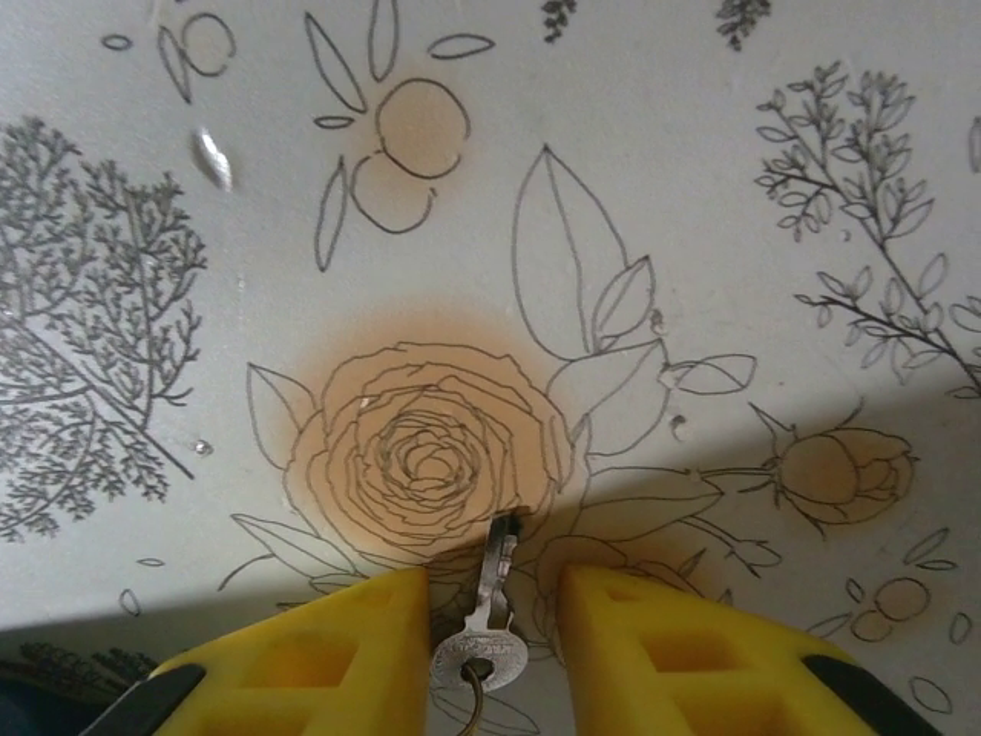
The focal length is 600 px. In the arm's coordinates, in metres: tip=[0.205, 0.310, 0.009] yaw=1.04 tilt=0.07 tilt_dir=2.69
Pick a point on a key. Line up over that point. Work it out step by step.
Key: at (479, 661)
Going straight down, the gripper lands at: (502, 595)
Error right in the image ≈ -0.004 m
Error up in the image ≈ -0.011 m
Image right, in the arm's axes = (cos(yaw), sin(yaw)) = (cos(1.04), sin(1.04)) = (0.506, 0.862)
Image up, in the arm's axes = (-sin(yaw), cos(yaw)) = (-0.862, 0.506)
Move = error right × image right + error up × image up = -0.004 × (0.506, 0.862) + (-0.011) × (-0.862, 0.506) = (0.007, -0.009) m
New position = tip + move = (0.205, 0.310) + (0.007, -0.009) = (0.212, 0.301) m
Length of the move = √(0.007² + (-0.009)²) = 0.011 m
Lined up before moving (within 0.02 m)? 0.011 < 0.02, so yes
